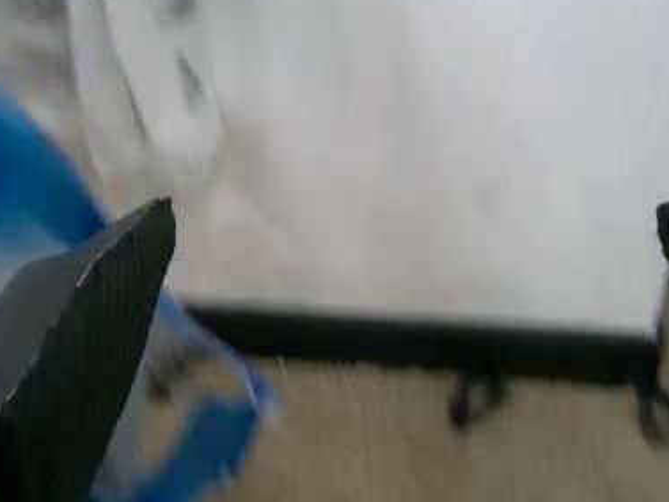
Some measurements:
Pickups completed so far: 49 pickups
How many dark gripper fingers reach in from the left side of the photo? One dark gripper finger reaches in from the left side.
Point (476,339) is how far from the camera, in cm? Digits only. 58.4
What's the depth of point (442,307) in this frame, in cm? Digits only. 57.7
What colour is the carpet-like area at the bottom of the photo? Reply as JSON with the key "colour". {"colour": "beige"}
What's the camera's distance to point (188,172), in cm? Digits only. 45.4
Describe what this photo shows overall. A blurry close-up view shows a large pale surface with a dark edge, with a beige, carpet-like area below it. Something blue and partly see-through is on the left, next to a dark gripper finger. Small dark loop-like shapes hang or lie near the dark edge.
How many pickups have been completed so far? 49 pickups have been completed so far.
What's the camera's distance to the spot at (464,11), in cm? Digits only. 46.8
